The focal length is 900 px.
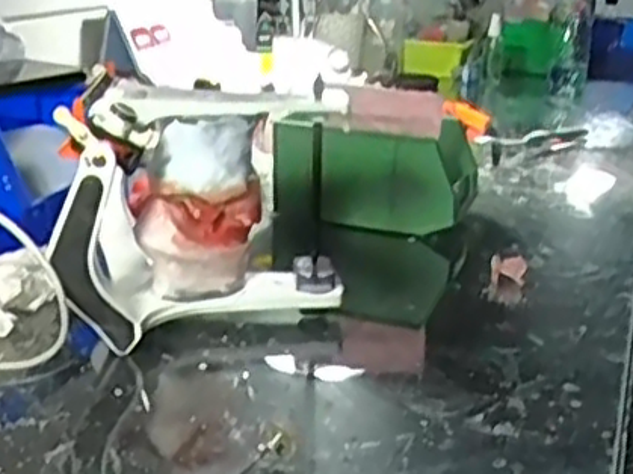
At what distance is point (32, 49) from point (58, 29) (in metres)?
0.05

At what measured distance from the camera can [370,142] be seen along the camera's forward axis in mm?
780

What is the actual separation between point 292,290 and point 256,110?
12.6 centimetres

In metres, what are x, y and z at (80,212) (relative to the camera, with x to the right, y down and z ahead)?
(-0.128, -0.014, 0.491)

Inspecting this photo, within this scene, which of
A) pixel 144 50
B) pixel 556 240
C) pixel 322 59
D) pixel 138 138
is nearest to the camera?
pixel 138 138

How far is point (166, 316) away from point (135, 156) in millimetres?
115

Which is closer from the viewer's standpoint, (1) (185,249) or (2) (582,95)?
(1) (185,249)

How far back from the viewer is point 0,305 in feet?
1.88

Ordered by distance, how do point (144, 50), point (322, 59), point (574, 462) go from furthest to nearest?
point (322, 59)
point (144, 50)
point (574, 462)

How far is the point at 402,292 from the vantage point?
79.9 centimetres

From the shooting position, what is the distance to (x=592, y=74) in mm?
1739

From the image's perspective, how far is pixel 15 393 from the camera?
0.51m

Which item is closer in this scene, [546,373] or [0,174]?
[546,373]

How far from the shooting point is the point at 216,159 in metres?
0.55

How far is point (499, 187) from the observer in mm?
948

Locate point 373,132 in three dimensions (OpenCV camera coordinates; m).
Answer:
(0.050, -0.091, 0.782)

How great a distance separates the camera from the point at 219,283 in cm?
58.1

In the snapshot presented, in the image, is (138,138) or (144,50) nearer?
(138,138)

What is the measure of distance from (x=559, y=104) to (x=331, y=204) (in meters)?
0.95

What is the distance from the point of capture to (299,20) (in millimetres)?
1567

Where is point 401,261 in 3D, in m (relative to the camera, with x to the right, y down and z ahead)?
(0.073, 0.022, 0.780)

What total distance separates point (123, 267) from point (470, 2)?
2.15 metres
